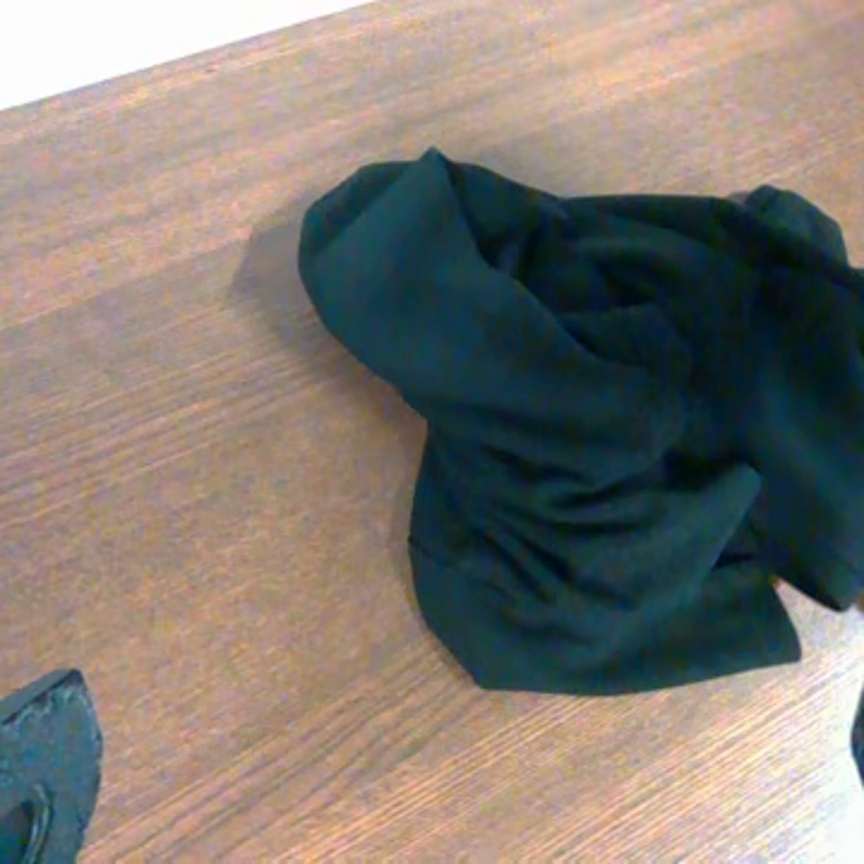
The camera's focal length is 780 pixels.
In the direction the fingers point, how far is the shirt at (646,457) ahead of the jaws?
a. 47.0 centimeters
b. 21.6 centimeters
b
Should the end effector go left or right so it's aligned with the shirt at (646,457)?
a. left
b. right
b
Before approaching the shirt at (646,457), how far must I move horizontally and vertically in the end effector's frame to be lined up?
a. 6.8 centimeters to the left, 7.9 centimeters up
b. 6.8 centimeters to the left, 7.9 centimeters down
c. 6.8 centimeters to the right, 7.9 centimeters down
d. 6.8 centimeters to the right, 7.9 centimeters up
c
